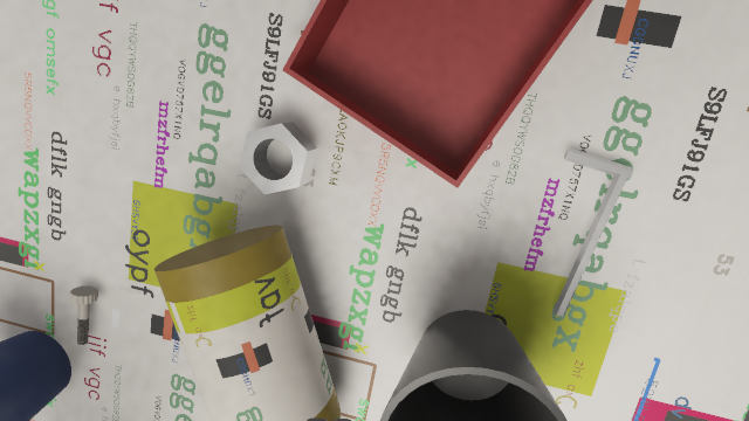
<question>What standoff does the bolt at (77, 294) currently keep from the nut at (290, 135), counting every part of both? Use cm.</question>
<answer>13 cm</answer>
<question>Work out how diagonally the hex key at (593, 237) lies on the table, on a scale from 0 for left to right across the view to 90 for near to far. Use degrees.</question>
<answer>73 deg</answer>
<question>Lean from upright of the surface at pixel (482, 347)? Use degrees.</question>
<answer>9 deg</answer>
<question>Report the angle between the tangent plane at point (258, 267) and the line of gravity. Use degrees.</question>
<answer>35 deg</answer>
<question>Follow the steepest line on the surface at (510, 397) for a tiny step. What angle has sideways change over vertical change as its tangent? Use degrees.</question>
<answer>9 deg</answer>
